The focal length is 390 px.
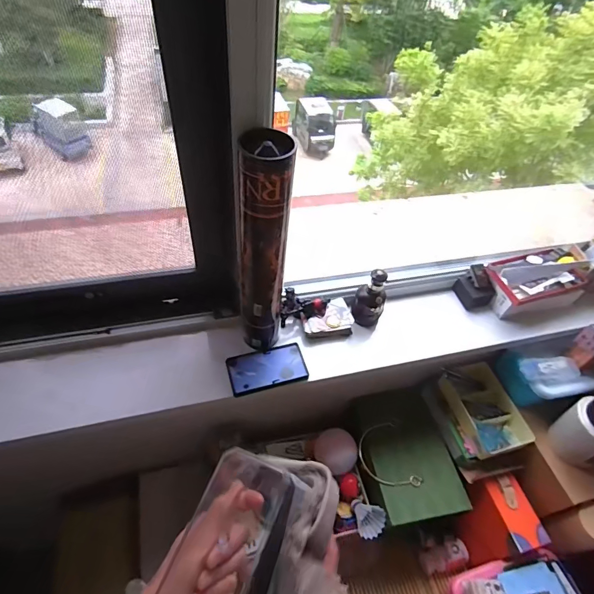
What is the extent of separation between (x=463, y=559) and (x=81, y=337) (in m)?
0.965

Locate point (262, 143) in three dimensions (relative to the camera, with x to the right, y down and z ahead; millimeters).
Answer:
(-39, -175, 445)

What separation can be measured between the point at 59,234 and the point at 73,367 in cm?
32.9

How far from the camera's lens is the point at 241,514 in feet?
1.316

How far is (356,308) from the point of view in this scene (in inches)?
30.04

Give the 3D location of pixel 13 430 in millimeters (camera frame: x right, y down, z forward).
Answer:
(-491, 231, 675)

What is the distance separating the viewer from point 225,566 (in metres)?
0.367

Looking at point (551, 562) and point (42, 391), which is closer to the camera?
point (42, 391)

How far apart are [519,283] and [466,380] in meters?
0.273

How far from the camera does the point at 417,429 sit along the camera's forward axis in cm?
89.1

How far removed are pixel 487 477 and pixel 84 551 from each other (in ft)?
3.088

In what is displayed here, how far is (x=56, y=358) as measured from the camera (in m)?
0.709

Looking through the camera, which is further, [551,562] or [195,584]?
[551,562]

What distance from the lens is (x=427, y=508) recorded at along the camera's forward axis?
0.792 m

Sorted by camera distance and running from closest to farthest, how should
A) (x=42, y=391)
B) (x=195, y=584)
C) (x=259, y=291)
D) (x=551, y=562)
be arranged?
(x=195, y=584)
(x=259, y=291)
(x=42, y=391)
(x=551, y=562)

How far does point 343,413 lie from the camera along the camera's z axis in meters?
0.922

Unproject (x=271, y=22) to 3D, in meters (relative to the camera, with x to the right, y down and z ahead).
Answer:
(-0.025, -0.272, 0.386)

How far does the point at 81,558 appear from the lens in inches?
35.84

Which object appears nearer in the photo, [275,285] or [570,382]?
[275,285]

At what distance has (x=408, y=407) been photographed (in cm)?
91.2

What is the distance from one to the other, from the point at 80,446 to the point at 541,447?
1035 mm

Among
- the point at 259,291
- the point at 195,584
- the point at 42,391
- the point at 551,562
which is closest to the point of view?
the point at 195,584

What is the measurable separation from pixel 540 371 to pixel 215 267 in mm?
688
